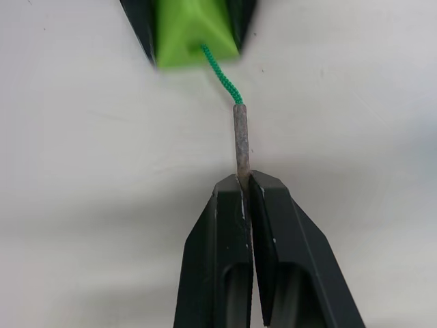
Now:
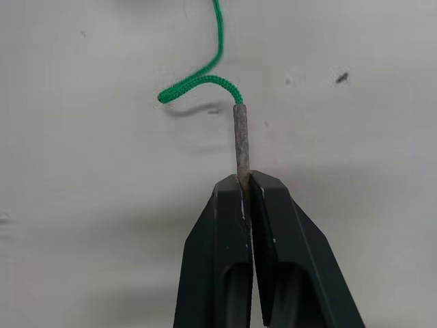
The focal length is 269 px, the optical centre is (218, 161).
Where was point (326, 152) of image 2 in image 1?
[310, 54]
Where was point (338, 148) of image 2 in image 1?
[322, 52]
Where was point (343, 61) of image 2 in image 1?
out of view
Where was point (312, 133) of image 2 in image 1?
[297, 36]
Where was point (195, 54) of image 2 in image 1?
out of view
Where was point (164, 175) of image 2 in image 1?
[146, 71]
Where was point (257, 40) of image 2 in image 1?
out of view
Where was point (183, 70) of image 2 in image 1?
out of view
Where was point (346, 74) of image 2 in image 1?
out of view
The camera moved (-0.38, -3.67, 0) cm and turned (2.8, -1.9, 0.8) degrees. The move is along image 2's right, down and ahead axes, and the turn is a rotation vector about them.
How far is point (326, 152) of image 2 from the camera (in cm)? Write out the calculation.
Same point in image 1: (310, 54)
Lens distortion: small
Corrected for the turn = (310, 54) rotated by (-2.8, 1.9, -0.8) degrees = (317, 66)
Disparity in y = 66 - 152 = -86 px
Pixels from centre = 66 - 161 = -95 px
Depth = (focal length * move down - pixels from centre * move ahead) / disparity = (269 * (-3.67) - (-95) * 0) / (-86) = (-987.23 - 0) / (-86) = -987.23 / (-86) = 11.5 cm
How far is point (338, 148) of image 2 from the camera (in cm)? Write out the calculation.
Same point in image 1: (322, 52)
Lens distortion: small
Corrected for the turn = (322, 52) rotated by (-2.8, 1.9, -0.8) degrees = (329, 64)
Disparity in y = 64 - 148 = -84 px
Pixels from centre = 64 - 161 = -97 px
Depth = (focal length * move down - pixels from centre * move ahead) / disparity = (269 * (-3.67) - (-97) * 0) / (-84) = (-987.23 - 0) / (-84) = -987.23 / (-84) = 11.8 cm
